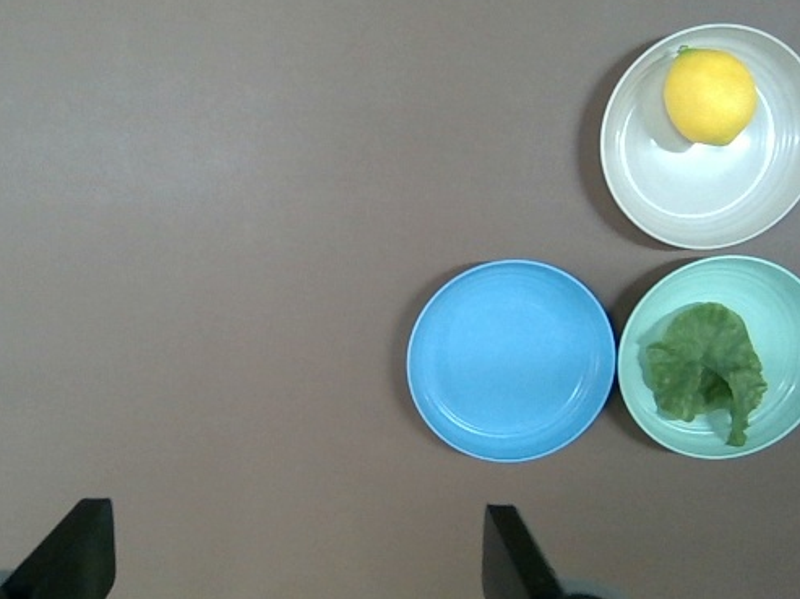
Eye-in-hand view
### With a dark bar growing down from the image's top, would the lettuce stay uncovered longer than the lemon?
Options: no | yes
yes

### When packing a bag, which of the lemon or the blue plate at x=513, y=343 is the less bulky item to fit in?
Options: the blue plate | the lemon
the lemon

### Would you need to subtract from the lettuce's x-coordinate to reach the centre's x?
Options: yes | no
yes

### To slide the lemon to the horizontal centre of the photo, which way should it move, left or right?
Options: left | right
left

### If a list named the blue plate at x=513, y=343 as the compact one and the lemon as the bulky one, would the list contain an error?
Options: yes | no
yes

